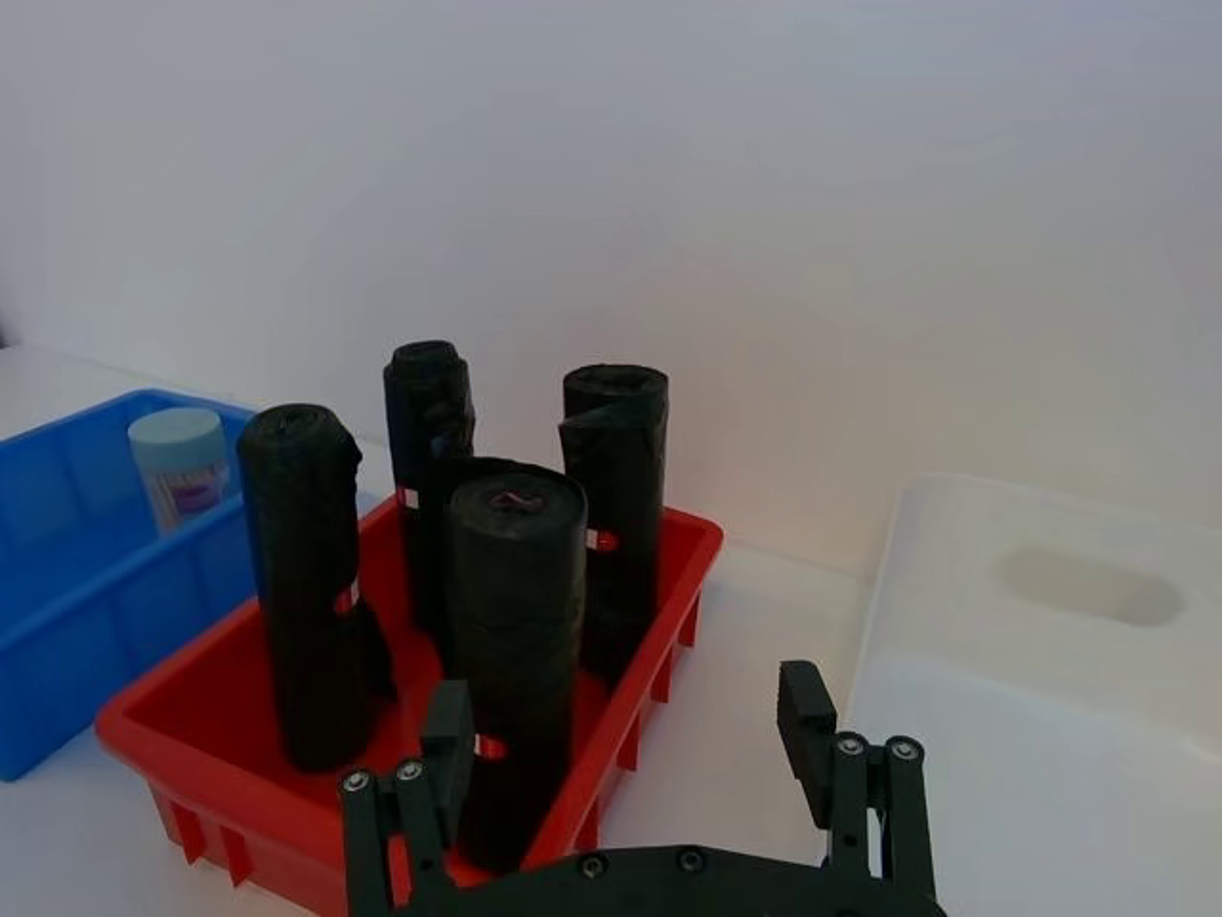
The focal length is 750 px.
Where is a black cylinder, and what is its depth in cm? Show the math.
Pixel: (298, 457)
Edges: (259, 595), (354, 581)
Span in pixels = sqrt((354 - 259)^2 + (595 - 581)^2) = 96 px
Physical span ≈ 3.6 cm
Depth = focal length * physical span / span in pixels = 750 * 3.6 / 96 = 28.1 cm
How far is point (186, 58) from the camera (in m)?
0.533
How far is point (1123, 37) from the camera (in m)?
0.327
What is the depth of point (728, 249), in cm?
43.7
